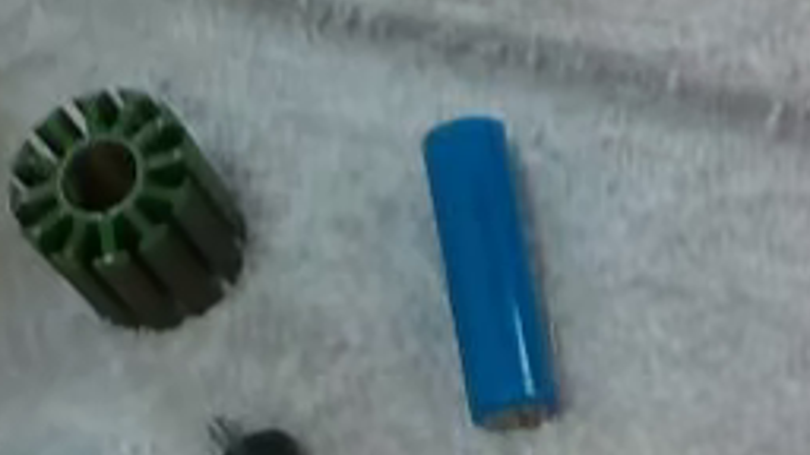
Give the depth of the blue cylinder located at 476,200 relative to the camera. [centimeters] about 39.9 cm
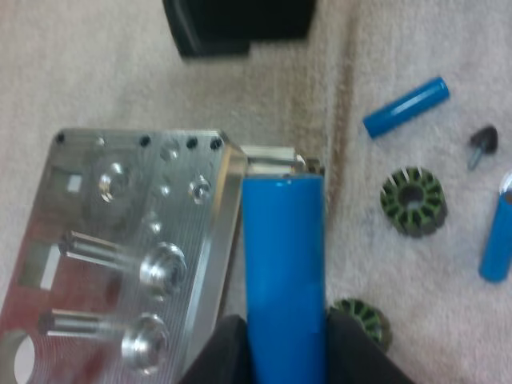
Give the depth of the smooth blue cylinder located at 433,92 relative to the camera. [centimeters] about 36.7 cm
